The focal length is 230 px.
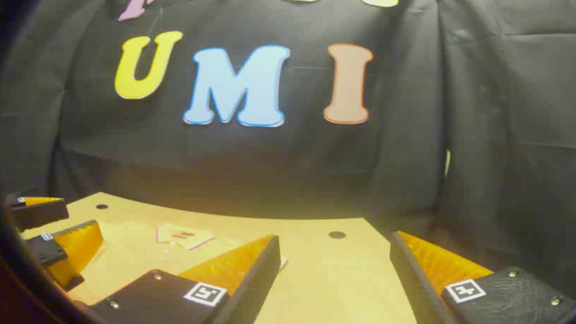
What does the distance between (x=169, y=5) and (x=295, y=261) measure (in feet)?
3.838

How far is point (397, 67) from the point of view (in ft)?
2.205

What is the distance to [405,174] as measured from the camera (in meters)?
0.711

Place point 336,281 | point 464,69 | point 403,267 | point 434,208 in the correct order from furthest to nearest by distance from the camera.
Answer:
point 434,208 → point 464,69 → point 336,281 → point 403,267

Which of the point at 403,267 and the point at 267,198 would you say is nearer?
the point at 403,267

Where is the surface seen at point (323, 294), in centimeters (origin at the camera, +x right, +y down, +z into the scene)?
(5.1, 29.3, 36.8)

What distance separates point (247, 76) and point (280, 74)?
0.350ft

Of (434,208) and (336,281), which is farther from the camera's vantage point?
(434,208)

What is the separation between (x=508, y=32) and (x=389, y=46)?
0.445m

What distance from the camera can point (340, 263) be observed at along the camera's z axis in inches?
18.76

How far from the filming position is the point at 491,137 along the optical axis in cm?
43.8

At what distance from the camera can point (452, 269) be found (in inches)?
3.14

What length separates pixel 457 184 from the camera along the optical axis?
1.838ft

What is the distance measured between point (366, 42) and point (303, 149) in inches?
18.80

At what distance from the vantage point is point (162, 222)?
24.44 inches

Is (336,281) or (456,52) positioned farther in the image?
(456,52)

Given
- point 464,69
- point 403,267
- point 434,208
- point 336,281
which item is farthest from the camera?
point 434,208

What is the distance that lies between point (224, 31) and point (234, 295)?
2.801ft

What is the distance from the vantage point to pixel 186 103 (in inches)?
27.47

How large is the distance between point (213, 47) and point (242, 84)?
0.204m

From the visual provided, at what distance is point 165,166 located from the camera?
0.724 metres

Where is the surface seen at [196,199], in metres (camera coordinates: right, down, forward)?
(-0.331, 0.155, 0.758)

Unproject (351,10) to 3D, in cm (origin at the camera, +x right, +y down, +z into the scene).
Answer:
(20.2, -62.6, 63.2)
